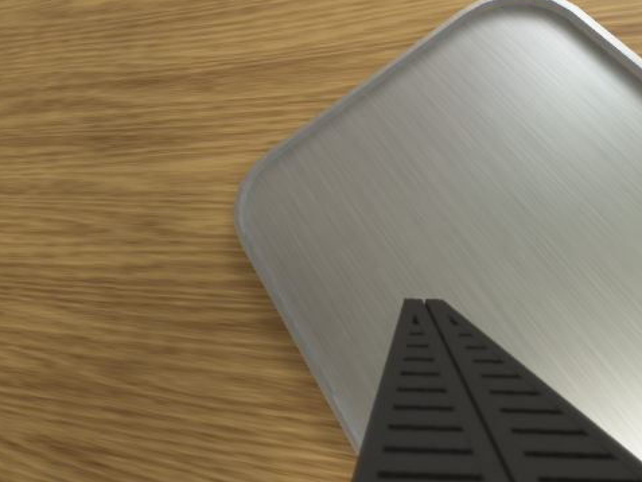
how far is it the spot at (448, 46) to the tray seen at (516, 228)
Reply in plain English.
125 millimetres or so.
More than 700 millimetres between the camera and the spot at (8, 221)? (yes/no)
no
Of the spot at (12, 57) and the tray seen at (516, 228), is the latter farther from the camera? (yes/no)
no
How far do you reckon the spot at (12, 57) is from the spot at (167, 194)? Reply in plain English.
It's about 248 millimetres.
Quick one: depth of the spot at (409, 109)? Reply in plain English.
Maybe 293 millimetres.
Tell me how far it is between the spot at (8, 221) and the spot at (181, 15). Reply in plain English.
It comes to 221 millimetres.
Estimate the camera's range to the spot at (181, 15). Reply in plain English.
Around 377 millimetres.
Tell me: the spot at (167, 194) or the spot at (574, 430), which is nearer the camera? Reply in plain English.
the spot at (574, 430)
